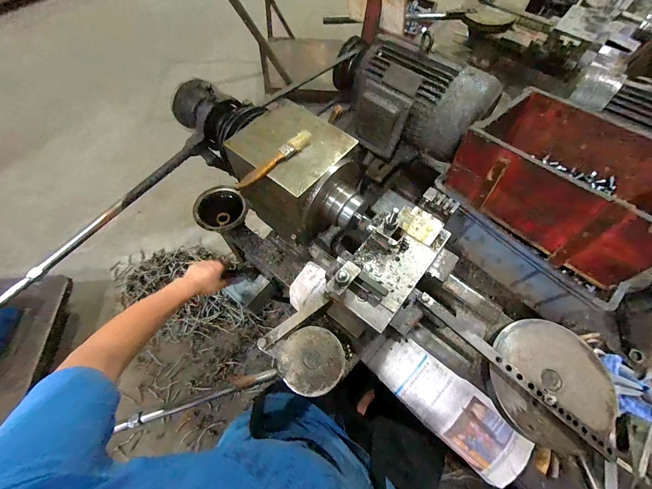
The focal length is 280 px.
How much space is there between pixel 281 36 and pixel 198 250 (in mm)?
1737

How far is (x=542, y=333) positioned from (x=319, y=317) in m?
0.382

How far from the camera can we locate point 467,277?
27.24 inches

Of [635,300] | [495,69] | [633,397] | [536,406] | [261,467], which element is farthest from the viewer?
[495,69]

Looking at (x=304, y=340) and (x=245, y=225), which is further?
(x=245, y=225)

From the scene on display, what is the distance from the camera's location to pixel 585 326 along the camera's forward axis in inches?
25.47

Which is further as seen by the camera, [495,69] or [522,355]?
[495,69]

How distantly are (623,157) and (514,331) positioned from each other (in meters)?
0.440

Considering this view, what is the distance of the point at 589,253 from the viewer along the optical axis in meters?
0.481

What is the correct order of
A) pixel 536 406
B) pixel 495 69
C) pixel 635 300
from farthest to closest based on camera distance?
pixel 495 69 > pixel 635 300 > pixel 536 406

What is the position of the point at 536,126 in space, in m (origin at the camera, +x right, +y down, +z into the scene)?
(0.477, -0.268, 0.634)

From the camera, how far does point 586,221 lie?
457 mm

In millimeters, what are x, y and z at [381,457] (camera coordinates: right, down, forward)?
(103, 395, 520)

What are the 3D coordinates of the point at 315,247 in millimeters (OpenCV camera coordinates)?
(-21, 6, 571)

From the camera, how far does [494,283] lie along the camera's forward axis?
0.679 metres

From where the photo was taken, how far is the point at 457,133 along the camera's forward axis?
599 millimetres

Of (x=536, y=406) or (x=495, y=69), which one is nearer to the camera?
(x=536, y=406)

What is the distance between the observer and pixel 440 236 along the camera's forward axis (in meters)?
0.563

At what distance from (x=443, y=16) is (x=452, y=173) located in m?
0.793

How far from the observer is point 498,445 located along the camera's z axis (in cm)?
50.3

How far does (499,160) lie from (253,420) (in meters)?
0.676

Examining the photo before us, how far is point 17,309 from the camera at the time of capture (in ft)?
3.394

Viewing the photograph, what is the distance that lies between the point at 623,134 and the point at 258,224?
81.2 cm
